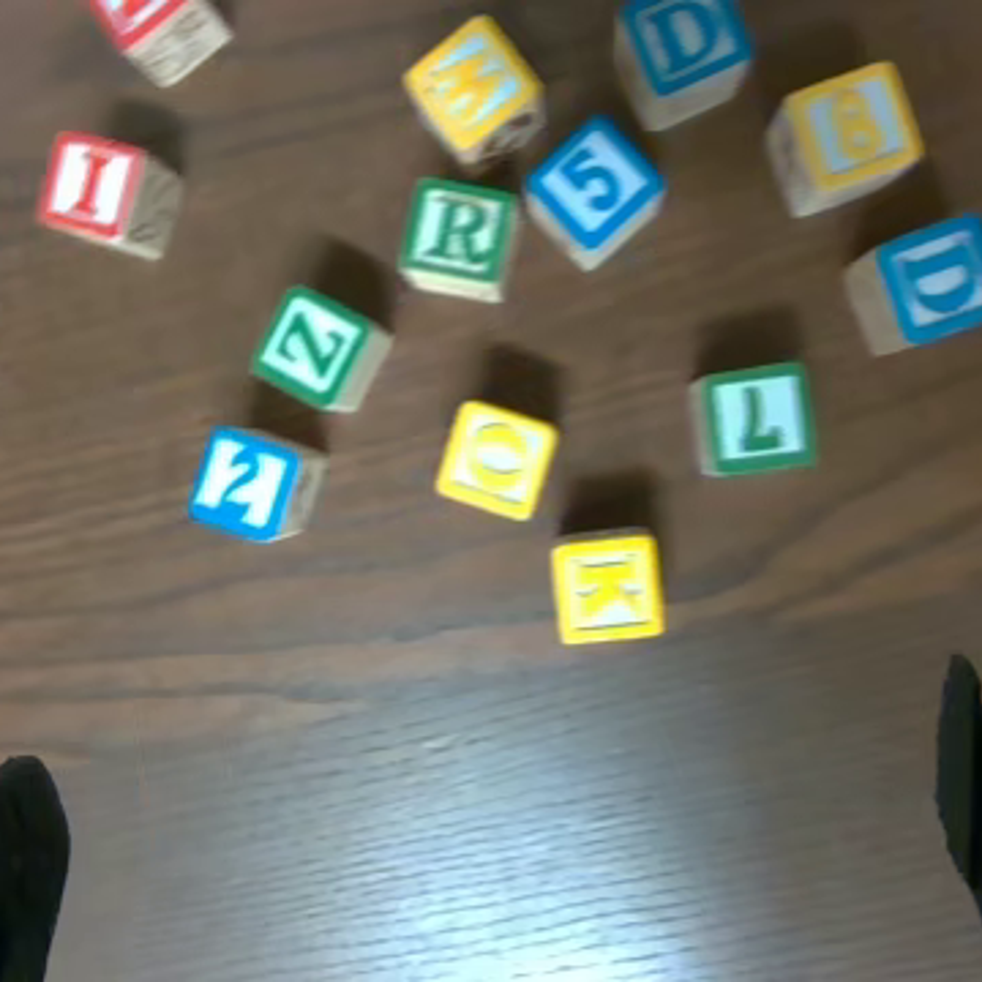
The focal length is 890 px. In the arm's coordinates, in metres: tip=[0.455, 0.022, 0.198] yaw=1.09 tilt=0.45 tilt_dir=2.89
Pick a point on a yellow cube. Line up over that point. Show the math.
Yellow cube: at (606, 563)
Going straight down, the gripper lands at: (545, 598)
Offset right in the picture ≈ 0.020 m
Offset up in the picture ≈ 0.014 m
Picture right, in the arm's axes = (cos(yaw), sin(yaw)) = (cos(1.09), sin(1.09)) = (0.462, 0.887)
Picture up, in the arm's axes = (-sin(yaw), cos(yaw)) = (-0.887, 0.462)
Move = offset right × picture right + offset up × picture up = 0.020 × (0.462, 0.887) + 0.014 × (-0.887, 0.462) = (-0.003, 0.024) m
Goal = tip + move = (0.455, 0.022) + (-0.003, 0.024) = (0.452, 0.046) m
Length of the move = √((-0.003)² + 0.024²) = 0.024 m
Lined up already (within 0.02 m)? 0.024 ≥ 0.02, so no
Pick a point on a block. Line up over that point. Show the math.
Block: at (596, 189)
Going straight down, the gripper lands at: (545, 598)
Offset right in the picture ≈ 0.016 m
Offset up in the picture ≈ 0.125 m
Picture right, in the arm's axes = (cos(yaw), sin(yaw)) = (cos(1.09), sin(1.09)) = (0.462, 0.887)
Picture up, in the arm's axes = (-sin(yaw), cos(yaw)) = (-0.887, 0.462)
Move = offset right × picture right + offset up × picture up = 0.016 × (0.462, 0.887) + 0.125 × (-0.887, 0.462) = (-0.103, 0.072) m
Goal = tip + move = (0.455, 0.022) + (-0.103, 0.072) = (0.352, 0.094) m
Length of the move = √((-0.103)² + 0.072²) = 0.126 m
Lined up already (within 0.02 m)? 0.126 ≥ 0.02, so no
